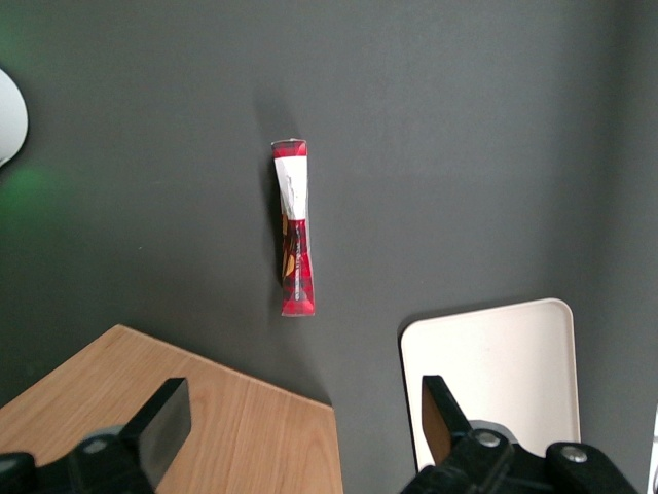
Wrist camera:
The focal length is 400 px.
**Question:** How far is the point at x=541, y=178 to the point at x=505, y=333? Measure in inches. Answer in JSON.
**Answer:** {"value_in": 9.4}

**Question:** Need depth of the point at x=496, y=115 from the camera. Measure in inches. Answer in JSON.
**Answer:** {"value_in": 22.1}

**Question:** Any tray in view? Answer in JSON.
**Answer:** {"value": true}

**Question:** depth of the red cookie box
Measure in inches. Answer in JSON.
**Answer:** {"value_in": 18.6}

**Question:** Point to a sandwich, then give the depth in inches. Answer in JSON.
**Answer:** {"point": null, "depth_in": null}

